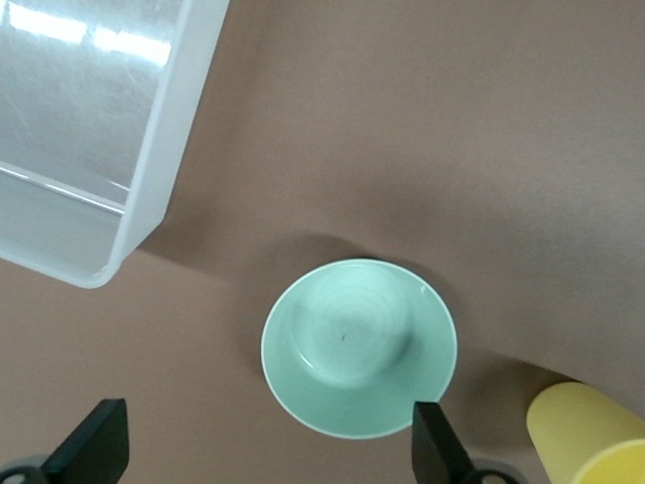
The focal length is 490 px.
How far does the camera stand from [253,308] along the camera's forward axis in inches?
13.33

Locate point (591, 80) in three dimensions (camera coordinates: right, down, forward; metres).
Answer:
(0.166, -0.099, 0.305)

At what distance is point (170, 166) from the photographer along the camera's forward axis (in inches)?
11.17

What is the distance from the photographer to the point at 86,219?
304 mm

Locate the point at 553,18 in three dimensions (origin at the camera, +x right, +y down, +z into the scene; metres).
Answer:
(0.138, -0.134, 0.297)

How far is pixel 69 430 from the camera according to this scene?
1.180 feet

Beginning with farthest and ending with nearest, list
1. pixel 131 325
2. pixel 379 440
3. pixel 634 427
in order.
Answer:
pixel 379 440
pixel 131 325
pixel 634 427

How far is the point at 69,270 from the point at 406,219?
0.672ft

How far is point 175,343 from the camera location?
1.128 feet

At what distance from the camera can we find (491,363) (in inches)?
13.77

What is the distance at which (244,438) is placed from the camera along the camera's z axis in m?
0.36

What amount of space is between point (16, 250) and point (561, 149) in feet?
1.05

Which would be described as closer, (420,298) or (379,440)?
(420,298)

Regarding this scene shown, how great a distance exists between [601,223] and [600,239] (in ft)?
0.04

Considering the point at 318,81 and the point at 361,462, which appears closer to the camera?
the point at 318,81

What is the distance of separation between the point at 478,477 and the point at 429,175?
233 millimetres

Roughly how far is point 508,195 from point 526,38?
0.10m

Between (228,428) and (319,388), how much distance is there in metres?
0.08

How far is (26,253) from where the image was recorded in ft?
0.76

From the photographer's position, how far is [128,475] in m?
0.37

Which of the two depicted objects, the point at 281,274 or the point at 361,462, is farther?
the point at 361,462

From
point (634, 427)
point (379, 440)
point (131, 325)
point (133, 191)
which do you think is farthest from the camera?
point (379, 440)

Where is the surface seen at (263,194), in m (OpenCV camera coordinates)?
(-0.039, -0.031, 0.320)
